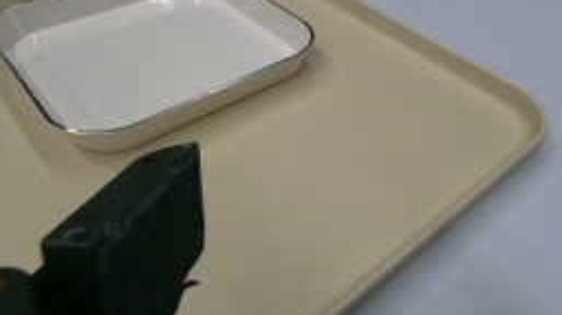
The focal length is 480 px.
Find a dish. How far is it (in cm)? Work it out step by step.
Location: (139, 51)
Opposite edges: (24, 89), (296, 15)
Apparent span = √((296 − 24)² + (89 − 15)²) = 282 px
Actual span ≈ 16.4 cm
Depth = focal length × actual span / apparent span = 480 × 16.4 / 282 = 27.9 cm
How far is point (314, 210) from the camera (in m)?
0.214
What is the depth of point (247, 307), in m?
0.178
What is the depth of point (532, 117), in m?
0.260
